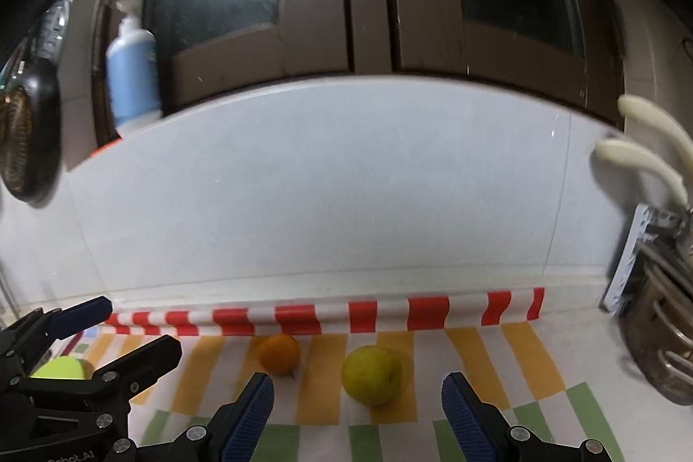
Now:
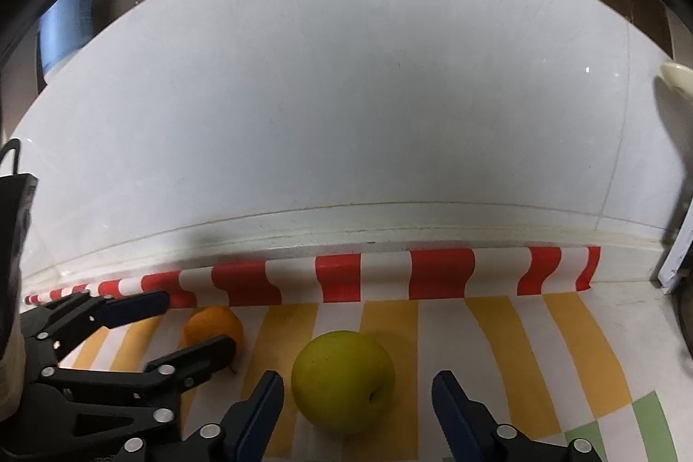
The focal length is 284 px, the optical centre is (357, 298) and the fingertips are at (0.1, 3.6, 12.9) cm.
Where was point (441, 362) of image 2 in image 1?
[430, 368]
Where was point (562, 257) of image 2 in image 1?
[512, 298]
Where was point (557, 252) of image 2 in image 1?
[508, 295]
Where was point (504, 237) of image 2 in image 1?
[471, 286]
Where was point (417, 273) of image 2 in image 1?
[412, 313]
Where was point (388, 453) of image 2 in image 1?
[399, 417]
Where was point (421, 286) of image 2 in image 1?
[415, 322]
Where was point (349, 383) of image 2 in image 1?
[378, 370]
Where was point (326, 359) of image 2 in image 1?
[364, 358]
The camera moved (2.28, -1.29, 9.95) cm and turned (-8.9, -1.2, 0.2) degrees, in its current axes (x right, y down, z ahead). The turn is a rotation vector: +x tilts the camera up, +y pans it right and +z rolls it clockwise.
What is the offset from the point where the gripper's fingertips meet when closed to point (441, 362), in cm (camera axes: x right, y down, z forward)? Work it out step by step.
Match in image 1: (430, 368)
Lens distortion: small
With the camera's turn undone = (430, 368) rotated by (8.9, 1.2, -0.2) degrees = (435, 323)
Shift in y = 323 - 362 = -39 px
Pixels from centre = 323 - 298 = 25 px
Depth = (focal length × move down - pixels from centre × move ahead) / shift = (284 × (-1.29) - 25 × 9.95) / (-39) = (-366.36 - 248.75) / (-39) = -615.11 / (-39) = 15.8 cm
Right of the camera ≈ 4.9 cm
Down from the camera ≈ 3.7 cm
Offset = (right, down, depth) - fingertips = (4.9, 3.7, 15.8) - (0.1, 3.6, 12.9) = (4.8, 0.1, 2.9) cm
Between the fingers? no
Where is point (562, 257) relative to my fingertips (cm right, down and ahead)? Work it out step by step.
Match in image 1: (512, 298)
Lens distortion: too large to triangulate
Estimated depth ≈ 16.9 cm
Right of the camera ≈ 15.2 cm
Down from the camera ≈ -3.0 cm
Offset = (right, down, depth) - fingertips = (15.2, -3.0, 16.9) - (0.1, 3.6, 12.9) = (15.1, -6.6, 4.0) cm
Between the fingers? no
